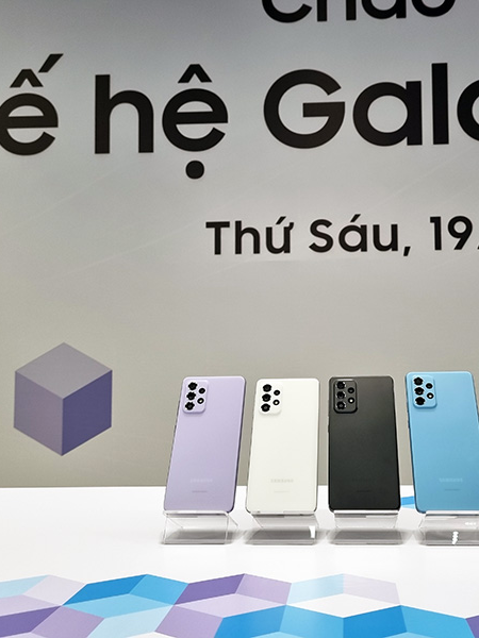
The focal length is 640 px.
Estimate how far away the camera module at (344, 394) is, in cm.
74.0
